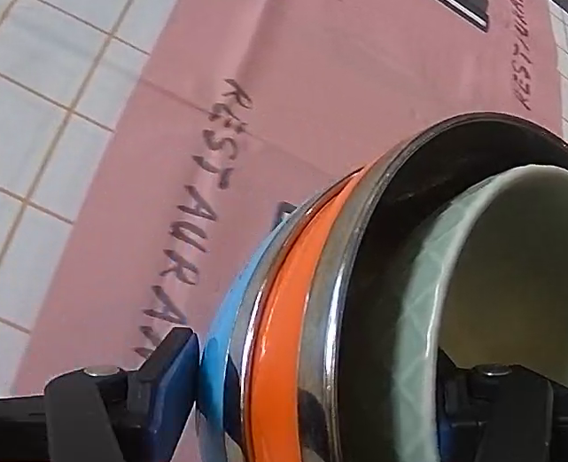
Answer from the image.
(1) need distance pixel (455, 90) to pixel (274, 222)
Answer in centimeters.
Solution: Looks like 18.0 cm.
(2) Can the camera see the pink runner right now? (Y/N)
Solution: Y
